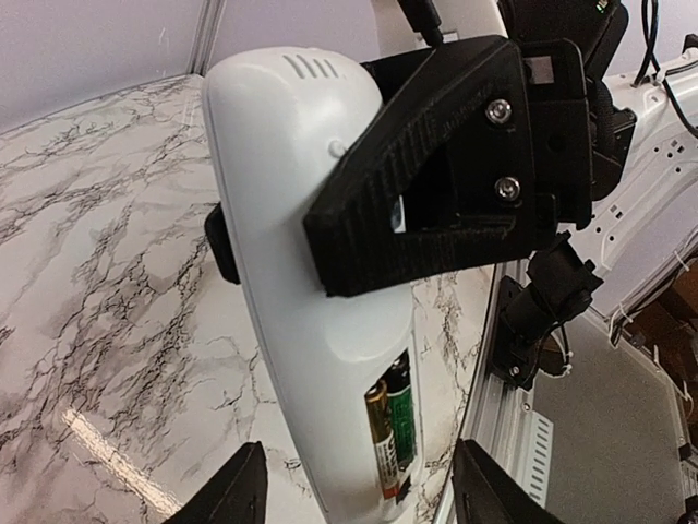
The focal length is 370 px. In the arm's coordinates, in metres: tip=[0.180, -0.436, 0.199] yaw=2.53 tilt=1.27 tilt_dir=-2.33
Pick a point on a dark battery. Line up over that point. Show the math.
Dark battery: pixel (400, 406)
Going straight down, the gripper lands at: (359, 461)
Offset right in the image: about 0.006 m
Offset up in the image: about 0.013 m
Image right, in the arm's axes = (cos(yaw), sin(yaw)) = (cos(2.53), sin(2.53)) = (-0.819, 0.574)
Image up, in the arm's axes = (-sin(yaw), cos(yaw)) = (-0.574, -0.819)
Move = offset right * image right + offset up * image up = 0.006 * (-0.819, 0.574) + 0.013 * (-0.574, -0.819) = (-0.012, -0.007) m
New position = tip + move = (0.180, -0.436) + (-0.012, -0.007) = (0.168, -0.443) m
Length of the move = sqrt((-0.012)^2 + (-0.007)^2) = 0.014 m
Lined up to begin with (within 0.02 m)? 0.014 < 0.02, so yes
